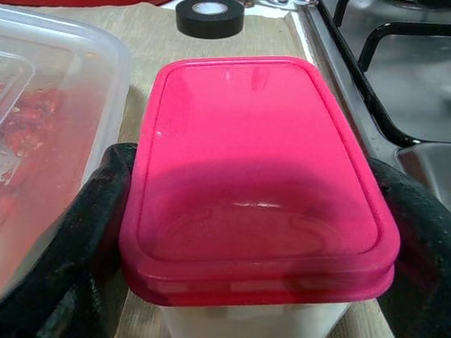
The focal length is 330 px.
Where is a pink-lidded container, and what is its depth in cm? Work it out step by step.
Position in the image: (258, 227)
Endpoints: (129, 197), (382, 197)
Apparent size = 382 - 129 = 253 px
Physical size: about 5.5 cm
Distance from the camera = focal length * physical size / apparent size = 330 * 5.5 / 253 = 7.2 cm
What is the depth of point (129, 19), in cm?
33.3
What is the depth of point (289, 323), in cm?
7.3
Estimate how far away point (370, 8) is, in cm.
34.0
